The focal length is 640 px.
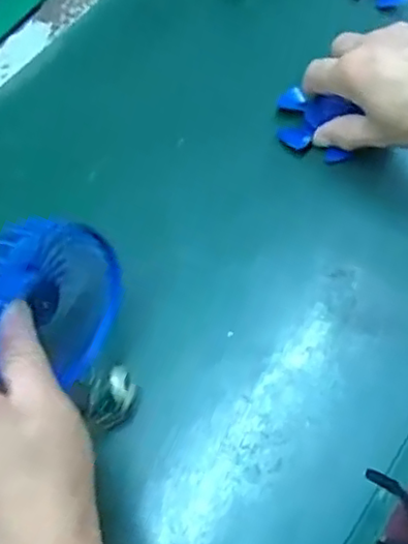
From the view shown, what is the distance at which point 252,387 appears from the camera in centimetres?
39.4

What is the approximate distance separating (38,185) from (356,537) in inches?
12.09

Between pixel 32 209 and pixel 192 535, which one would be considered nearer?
pixel 192 535

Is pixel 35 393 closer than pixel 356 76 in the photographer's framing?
Yes

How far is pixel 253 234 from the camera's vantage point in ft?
1.465

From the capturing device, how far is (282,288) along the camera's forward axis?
16.83 inches

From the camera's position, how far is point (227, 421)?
386 millimetres

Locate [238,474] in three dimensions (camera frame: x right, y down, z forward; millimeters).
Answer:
(20, 117, 372)

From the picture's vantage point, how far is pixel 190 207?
0.456 metres

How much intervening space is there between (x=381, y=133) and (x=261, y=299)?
0.431 ft

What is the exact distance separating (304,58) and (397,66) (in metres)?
0.129

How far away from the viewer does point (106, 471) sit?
37.4 centimetres

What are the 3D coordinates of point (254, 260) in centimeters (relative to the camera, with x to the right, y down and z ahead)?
(3.5, -0.8, 43.9)

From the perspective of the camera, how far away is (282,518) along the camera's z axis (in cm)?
36.1

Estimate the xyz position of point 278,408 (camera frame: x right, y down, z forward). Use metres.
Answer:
(0.045, 0.082, 0.386)

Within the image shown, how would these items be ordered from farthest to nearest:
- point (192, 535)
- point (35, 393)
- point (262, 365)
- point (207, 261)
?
point (207, 261)
point (262, 365)
point (192, 535)
point (35, 393)

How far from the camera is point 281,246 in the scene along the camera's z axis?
0.441 meters

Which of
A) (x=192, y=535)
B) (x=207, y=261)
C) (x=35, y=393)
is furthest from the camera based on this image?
(x=207, y=261)

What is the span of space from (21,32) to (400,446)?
42.4 cm

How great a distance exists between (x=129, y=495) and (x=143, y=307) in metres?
0.117

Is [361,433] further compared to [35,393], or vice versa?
[361,433]

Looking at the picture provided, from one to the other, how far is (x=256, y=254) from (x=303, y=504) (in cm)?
16.4

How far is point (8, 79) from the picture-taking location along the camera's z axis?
0.506 metres
